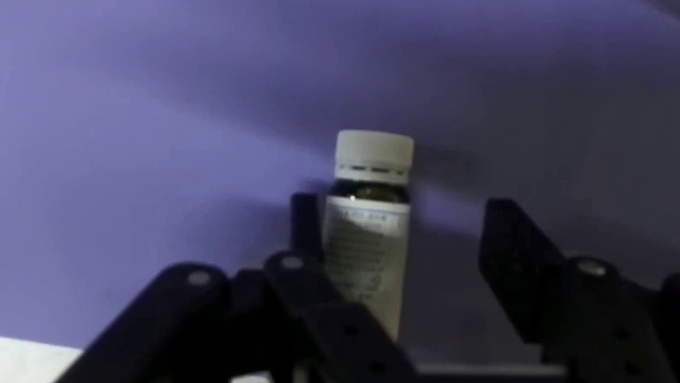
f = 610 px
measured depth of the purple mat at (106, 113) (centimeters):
17.9
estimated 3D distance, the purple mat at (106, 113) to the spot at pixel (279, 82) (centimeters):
5.3
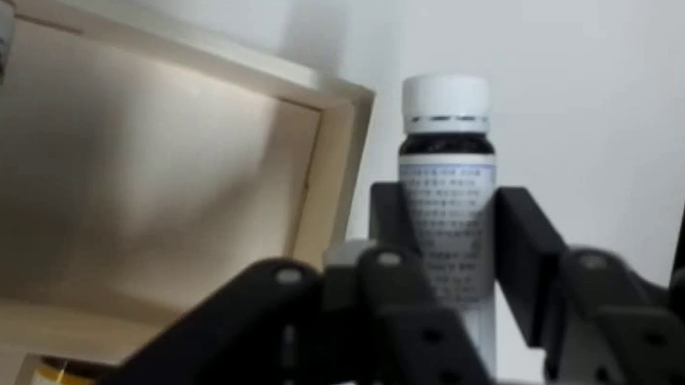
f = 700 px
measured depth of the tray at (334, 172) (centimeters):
22.4
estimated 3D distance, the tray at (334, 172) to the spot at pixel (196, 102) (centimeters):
4.9
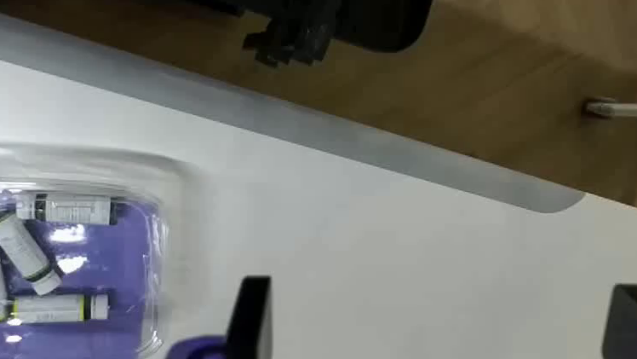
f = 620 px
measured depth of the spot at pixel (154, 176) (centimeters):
56.4
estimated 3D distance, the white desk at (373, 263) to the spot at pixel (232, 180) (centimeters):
17.4
